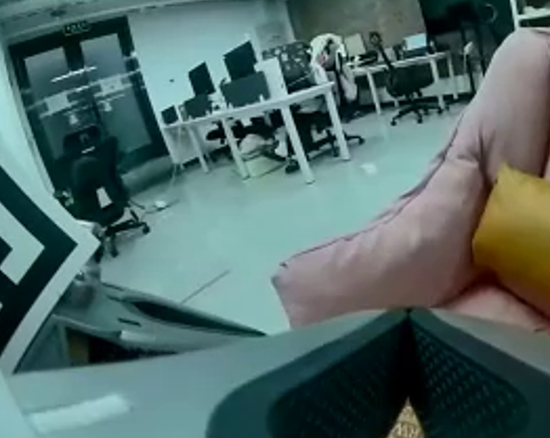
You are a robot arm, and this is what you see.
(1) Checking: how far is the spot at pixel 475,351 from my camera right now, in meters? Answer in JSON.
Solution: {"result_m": 0.07}
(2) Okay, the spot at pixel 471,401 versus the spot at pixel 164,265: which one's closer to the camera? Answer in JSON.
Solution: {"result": "spot at pixel 471,401"}
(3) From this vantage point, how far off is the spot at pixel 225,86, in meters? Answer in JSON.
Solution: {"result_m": 3.02}
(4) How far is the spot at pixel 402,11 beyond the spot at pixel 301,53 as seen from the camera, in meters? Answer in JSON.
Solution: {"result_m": 1.18}
